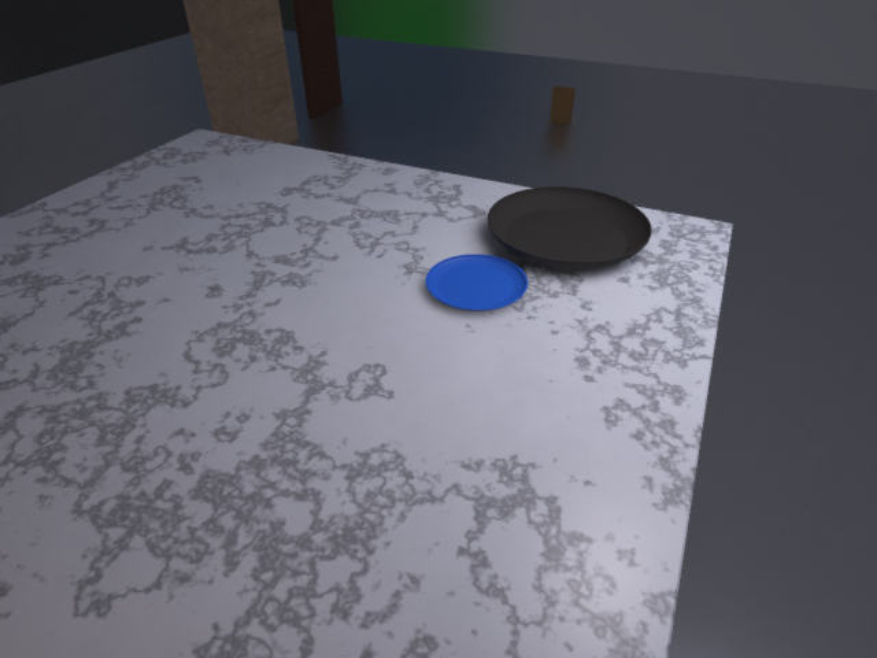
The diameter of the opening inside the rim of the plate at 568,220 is 9.0 in.
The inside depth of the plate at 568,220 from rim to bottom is 1.0 in.
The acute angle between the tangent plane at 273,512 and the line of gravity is 90°.
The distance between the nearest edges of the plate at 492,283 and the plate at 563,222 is 0.5 in.
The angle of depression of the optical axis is 37°.
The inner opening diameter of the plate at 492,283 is 5.0 in.
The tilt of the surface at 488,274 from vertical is 90°.
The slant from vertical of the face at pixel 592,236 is 90°.
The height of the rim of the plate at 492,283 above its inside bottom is 0.3 in.
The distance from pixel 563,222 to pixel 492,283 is 8.1 in.
